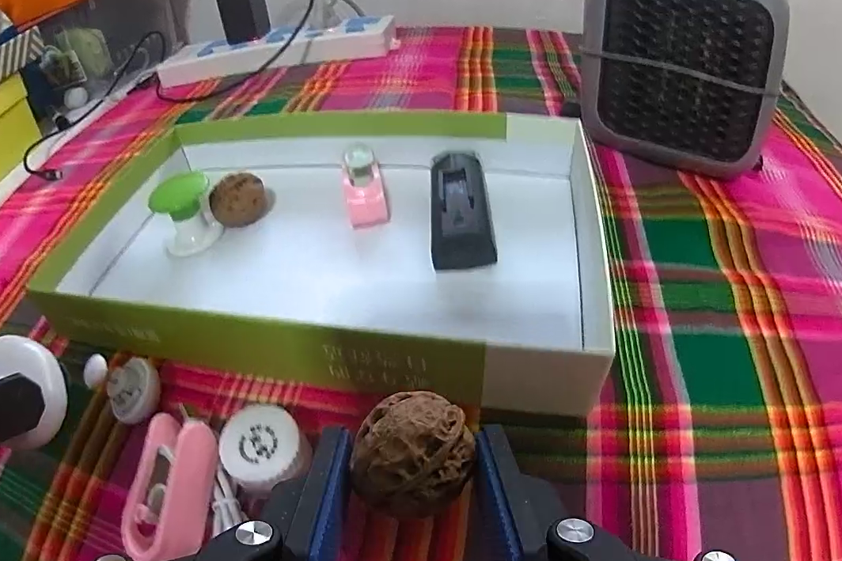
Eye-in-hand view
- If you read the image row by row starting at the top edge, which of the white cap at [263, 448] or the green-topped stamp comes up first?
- The green-topped stamp
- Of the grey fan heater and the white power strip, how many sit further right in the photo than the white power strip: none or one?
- One
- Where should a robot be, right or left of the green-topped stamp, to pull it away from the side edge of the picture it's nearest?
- Right
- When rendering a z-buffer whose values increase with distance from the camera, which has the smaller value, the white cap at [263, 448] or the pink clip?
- The white cap
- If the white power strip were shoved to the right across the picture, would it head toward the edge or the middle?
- The middle
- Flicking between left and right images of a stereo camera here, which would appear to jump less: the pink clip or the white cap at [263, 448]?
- The pink clip
